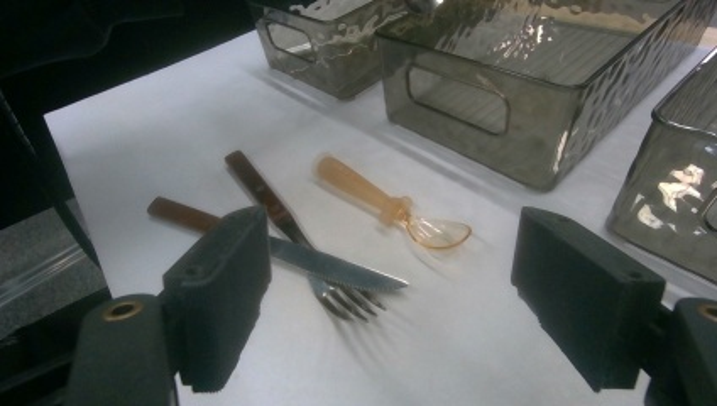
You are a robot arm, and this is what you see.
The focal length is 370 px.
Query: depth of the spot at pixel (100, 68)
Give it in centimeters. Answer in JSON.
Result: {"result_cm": 104.2}
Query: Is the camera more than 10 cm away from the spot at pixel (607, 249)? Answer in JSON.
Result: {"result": false}
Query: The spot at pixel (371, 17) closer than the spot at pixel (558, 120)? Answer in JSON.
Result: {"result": false}
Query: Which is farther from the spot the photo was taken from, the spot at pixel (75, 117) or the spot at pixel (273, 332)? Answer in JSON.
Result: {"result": "spot at pixel (75, 117)"}
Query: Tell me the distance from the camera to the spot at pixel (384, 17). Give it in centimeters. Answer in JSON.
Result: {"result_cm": 33.7}
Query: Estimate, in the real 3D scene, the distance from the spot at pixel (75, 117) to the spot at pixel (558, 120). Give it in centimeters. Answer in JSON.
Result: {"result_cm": 49.4}
